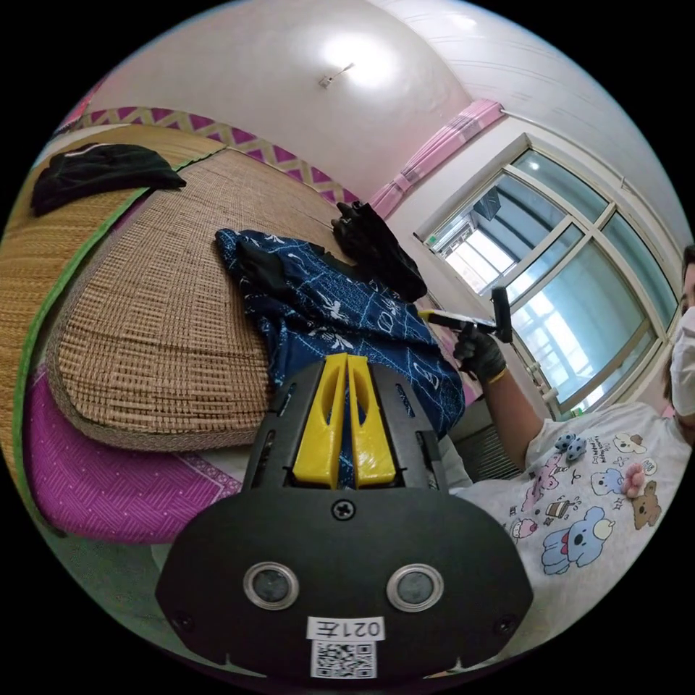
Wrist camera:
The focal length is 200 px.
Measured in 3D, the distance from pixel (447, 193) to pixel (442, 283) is 967 millimetres.
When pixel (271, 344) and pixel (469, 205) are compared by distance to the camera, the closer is pixel (271, 344).
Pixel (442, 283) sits 1516 millimetres from the camera.
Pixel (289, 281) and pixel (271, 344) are 126 millimetres apart.
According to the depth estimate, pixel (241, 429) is 163 millimetres from the camera.
